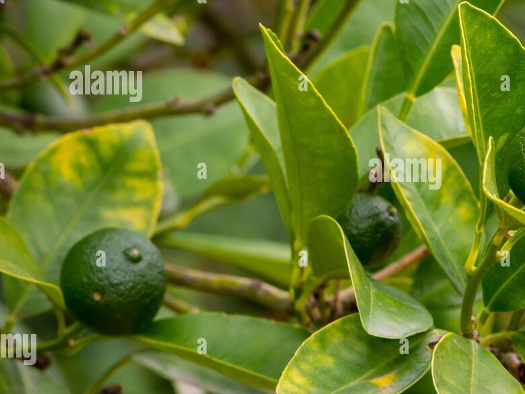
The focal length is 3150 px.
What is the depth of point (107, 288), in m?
0.764
